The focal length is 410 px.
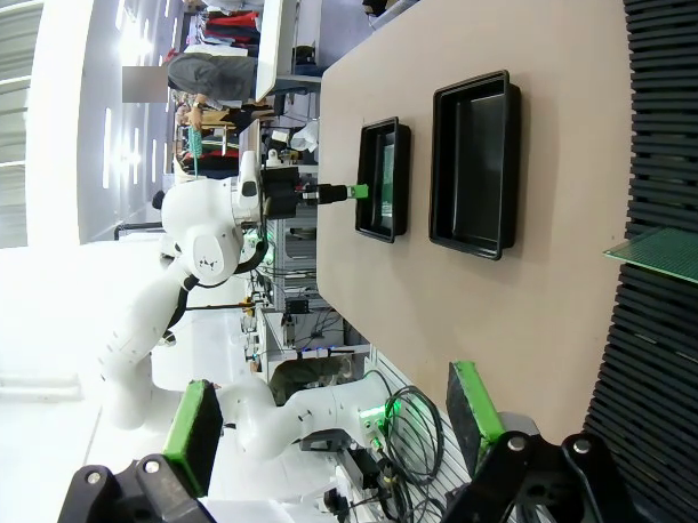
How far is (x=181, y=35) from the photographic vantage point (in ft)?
19.526

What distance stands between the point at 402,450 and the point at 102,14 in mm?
4755

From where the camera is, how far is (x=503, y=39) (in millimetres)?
384

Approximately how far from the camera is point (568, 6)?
29.2 cm

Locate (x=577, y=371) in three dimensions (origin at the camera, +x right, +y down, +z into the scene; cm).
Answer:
(20.4, 9.7, 32.2)

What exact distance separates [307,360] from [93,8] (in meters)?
3.936

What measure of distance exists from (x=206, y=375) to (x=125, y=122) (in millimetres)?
3822

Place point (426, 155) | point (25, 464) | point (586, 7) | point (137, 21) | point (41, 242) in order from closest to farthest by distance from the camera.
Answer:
point (586, 7), point (426, 155), point (25, 464), point (41, 242), point (137, 21)

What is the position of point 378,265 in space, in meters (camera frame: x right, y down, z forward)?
(0.052, 0.007, 0.730)

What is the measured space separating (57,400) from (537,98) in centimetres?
458.8

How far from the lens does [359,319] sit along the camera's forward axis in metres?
0.829

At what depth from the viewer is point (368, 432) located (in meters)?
0.987

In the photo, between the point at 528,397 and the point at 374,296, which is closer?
the point at 528,397

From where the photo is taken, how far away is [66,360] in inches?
132.10

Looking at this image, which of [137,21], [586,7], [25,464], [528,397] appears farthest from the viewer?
[137,21]

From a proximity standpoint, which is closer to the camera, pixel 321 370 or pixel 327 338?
pixel 321 370

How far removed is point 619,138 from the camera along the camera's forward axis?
0.882 ft

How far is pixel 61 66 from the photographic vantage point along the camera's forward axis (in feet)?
9.564

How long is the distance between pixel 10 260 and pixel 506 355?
4.252 metres

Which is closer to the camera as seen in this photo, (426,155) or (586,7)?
(586,7)

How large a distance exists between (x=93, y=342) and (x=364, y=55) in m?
3.916

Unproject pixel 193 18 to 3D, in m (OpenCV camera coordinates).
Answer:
(-2.675, -4.203, 5.951)

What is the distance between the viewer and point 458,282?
500mm
